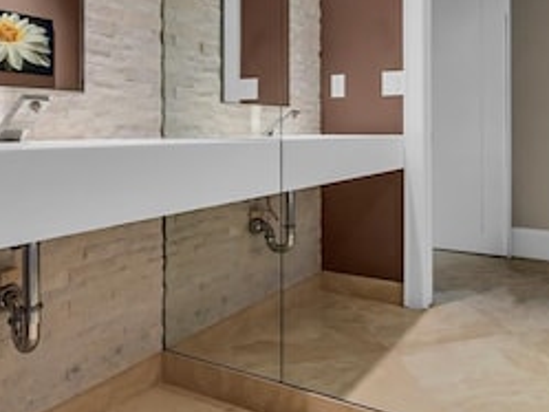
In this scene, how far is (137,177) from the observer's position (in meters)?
1.14

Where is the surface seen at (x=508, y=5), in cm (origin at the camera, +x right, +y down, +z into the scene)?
(73, -63, 155)

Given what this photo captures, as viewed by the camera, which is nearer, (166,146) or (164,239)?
(166,146)

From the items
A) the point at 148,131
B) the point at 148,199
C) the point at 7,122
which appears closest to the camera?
the point at 148,199

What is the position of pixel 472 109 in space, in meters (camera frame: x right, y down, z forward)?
(0.66, -0.32, 1.70)

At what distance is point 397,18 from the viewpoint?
1.80m

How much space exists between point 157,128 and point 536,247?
4.28 ft

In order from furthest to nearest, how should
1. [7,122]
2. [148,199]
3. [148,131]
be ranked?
[148,131]
[7,122]
[148,199]

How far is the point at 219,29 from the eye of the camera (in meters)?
2.00

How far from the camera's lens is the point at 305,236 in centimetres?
214

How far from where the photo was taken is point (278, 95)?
2043 mm

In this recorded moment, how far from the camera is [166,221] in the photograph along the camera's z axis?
200 cm

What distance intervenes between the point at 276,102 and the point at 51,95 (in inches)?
31.1

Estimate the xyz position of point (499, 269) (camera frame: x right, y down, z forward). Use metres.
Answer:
(0.72, 0.19, 1.70)

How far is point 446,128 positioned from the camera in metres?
1.77

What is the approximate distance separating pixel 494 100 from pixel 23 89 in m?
1.39

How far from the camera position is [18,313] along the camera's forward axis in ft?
4.97

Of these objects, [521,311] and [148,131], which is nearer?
[521,311]

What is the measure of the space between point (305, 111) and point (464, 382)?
1055mm

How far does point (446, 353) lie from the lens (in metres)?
1.72

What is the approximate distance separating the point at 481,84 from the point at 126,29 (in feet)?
3.84

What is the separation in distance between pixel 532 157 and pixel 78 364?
1.50 metres

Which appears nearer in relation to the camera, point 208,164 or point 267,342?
point 208,164
